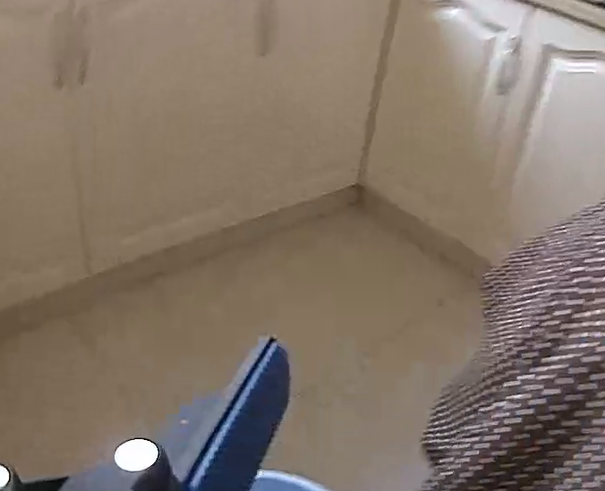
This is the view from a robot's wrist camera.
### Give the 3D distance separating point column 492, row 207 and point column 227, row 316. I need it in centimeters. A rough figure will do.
70 cm

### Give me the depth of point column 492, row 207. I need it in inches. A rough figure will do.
52 in

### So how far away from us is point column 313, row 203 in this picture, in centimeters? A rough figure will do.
158 cm

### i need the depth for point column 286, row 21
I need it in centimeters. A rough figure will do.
118 cm

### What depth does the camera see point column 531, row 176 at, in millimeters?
1201 mm

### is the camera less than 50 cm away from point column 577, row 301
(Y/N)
Y

